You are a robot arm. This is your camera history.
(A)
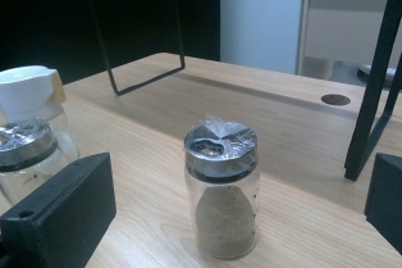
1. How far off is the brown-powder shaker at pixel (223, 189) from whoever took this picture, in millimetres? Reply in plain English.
The brown-powder shaker at pixel (223, 189) appears at a camera distance of 231 mm.
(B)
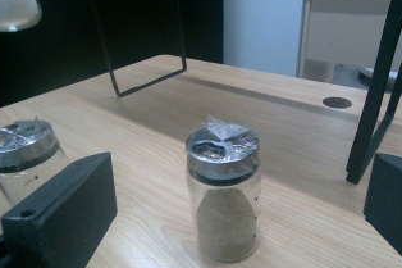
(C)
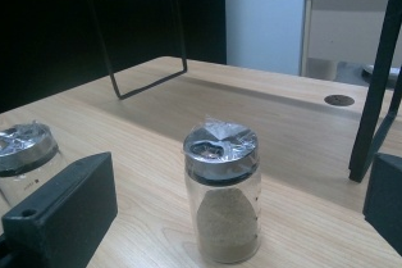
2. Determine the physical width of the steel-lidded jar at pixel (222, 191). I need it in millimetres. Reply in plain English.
To fit around the steel-lidded jar at pixel (222, 191), the fingers should spread 63 mm.
